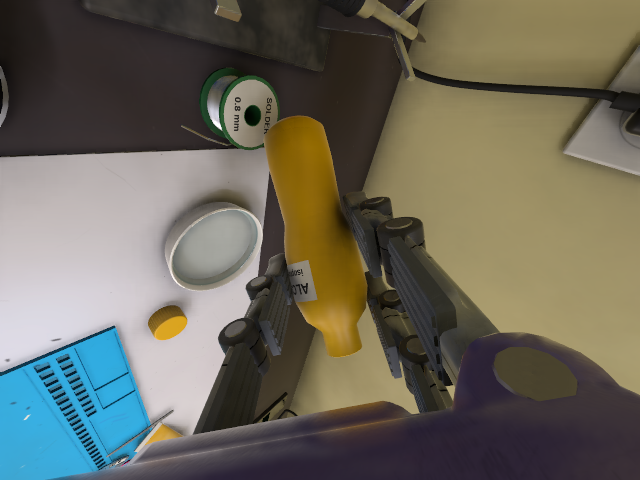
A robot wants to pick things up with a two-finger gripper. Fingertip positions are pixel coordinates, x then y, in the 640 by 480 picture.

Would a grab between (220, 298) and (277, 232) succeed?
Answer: No

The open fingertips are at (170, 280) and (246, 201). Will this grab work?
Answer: Yes

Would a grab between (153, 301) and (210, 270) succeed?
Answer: No

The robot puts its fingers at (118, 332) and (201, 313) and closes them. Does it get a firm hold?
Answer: Yes

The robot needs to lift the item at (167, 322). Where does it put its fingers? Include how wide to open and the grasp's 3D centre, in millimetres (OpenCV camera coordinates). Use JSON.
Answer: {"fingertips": [[135, 337], [193, 303]], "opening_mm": 49, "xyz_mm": [-137, 71, 225]}

